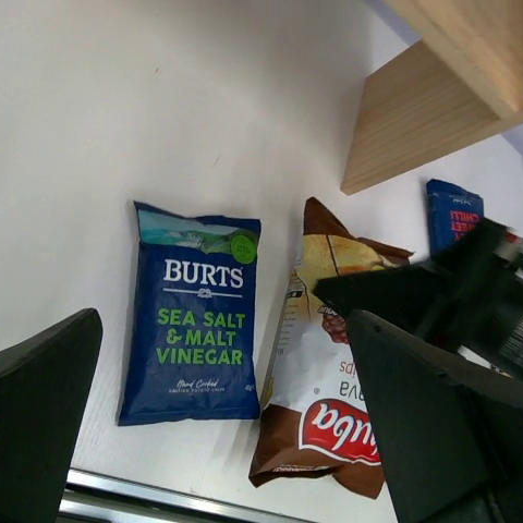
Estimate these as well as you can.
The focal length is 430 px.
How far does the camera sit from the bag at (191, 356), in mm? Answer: 372
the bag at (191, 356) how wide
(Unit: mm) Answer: 111
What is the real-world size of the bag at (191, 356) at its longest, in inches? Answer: 7.1
